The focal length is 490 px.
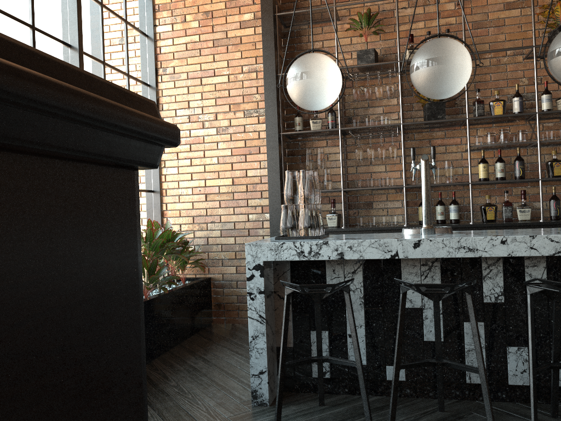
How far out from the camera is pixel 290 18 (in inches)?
198

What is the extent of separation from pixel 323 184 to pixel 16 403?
447 centimetres

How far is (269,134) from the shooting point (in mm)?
4653

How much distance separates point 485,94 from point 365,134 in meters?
1.17

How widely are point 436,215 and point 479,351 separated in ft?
8.07

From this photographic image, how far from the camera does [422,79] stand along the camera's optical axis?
271 cm

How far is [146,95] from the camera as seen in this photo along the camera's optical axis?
4.88 metres

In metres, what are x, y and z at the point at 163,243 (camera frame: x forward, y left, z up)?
(4.18, 1.01, -0.28)

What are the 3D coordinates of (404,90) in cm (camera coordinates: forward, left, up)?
(476, -122, 117)

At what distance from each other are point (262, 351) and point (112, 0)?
3.43 m

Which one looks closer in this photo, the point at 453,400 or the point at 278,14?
the point at 453,400

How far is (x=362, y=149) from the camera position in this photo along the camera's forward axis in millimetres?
4546

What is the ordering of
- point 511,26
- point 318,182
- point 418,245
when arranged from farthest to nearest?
point 511,26, point 318,182, point 418,245

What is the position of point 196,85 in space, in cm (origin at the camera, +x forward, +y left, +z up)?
(484, 84, 125)

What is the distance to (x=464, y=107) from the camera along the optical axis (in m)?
4.63

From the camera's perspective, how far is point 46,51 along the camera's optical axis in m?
3.49

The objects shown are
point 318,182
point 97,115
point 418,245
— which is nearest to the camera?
point 97,115

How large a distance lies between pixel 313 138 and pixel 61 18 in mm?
2491

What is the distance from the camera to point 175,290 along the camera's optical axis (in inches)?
158

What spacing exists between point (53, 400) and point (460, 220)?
187 inches

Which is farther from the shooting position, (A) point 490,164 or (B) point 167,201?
(B) point 167,201

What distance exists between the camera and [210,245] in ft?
15.8
